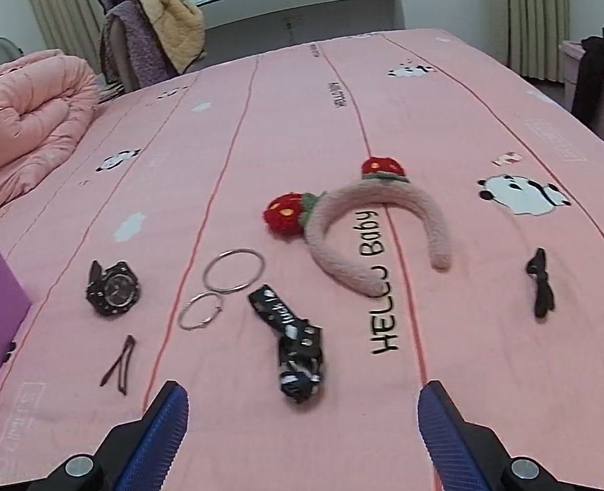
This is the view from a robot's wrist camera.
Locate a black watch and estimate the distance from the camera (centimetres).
(113, 288), 42 cm
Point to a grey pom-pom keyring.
I'd need a view that shows the grey pom-pom keyring, and this one doesn't.
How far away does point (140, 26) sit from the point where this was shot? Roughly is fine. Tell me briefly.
Point (140, 26) has a depth from the camera of 146 cm.
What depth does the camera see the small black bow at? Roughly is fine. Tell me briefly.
The depth at the small black bow is 30 cm.
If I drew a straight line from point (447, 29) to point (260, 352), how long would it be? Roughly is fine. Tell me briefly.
Point (447, 29) and point (260, 352) are 245 cm apart.
